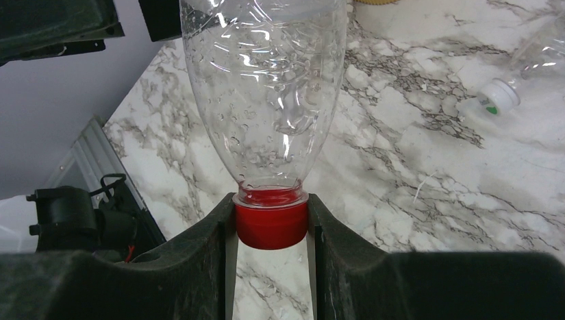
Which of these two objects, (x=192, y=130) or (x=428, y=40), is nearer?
(x=428, y=40)

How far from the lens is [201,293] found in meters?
0.073

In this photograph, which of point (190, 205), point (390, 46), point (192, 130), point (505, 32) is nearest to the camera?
point (505, 32)

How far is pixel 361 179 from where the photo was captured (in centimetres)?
34.9

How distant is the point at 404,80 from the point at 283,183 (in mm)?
287

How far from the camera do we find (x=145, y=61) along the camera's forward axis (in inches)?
24.74

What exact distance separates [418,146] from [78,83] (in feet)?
2.056

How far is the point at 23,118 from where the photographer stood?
1.855 ft

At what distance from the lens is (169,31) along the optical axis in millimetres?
193

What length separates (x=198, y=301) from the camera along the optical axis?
0.070 metres

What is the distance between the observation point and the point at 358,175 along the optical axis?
352 millimetres

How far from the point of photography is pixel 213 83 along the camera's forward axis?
11.9 centimetres

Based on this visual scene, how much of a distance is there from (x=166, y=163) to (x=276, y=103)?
43.0 centimetres

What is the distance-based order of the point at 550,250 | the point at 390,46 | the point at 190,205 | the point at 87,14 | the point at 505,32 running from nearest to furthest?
the point at 87,14 → the point at 550,250 → the point at 505,32 → the point at 390,46 → the point at 190,205

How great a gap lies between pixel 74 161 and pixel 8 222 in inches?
13.07

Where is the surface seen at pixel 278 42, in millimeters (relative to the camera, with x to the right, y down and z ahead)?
(-2, -47, 119)

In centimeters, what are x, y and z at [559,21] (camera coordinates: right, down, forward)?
(28.0, -14.0, 29.5)

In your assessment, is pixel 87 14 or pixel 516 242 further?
pixel 516 242

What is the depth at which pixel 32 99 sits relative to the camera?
555 millimetres

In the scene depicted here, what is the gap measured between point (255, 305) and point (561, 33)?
44.8 cm

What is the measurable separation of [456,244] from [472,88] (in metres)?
0.168

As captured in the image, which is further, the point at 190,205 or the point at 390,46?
the point at 190,205

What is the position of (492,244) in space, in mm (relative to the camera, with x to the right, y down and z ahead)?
(200, 81, 277)
